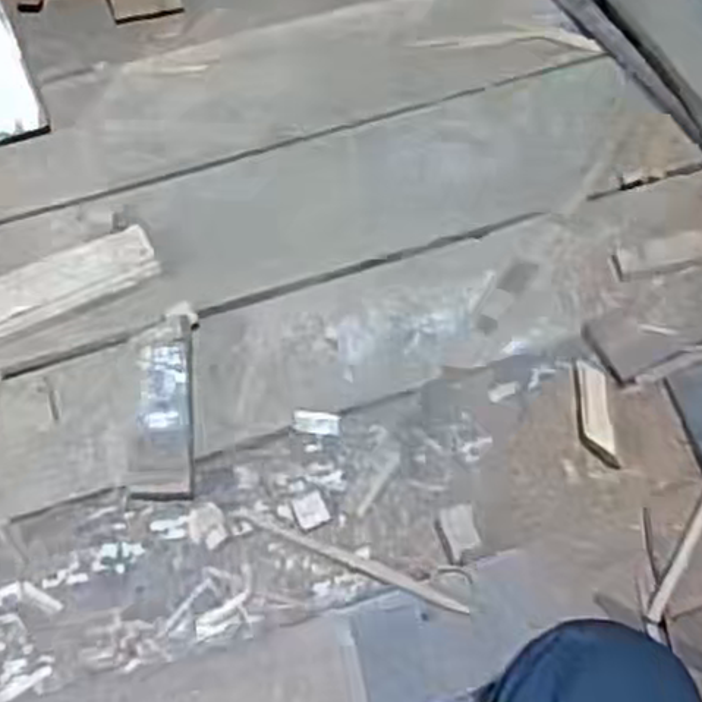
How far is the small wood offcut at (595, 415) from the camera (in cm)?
99.1
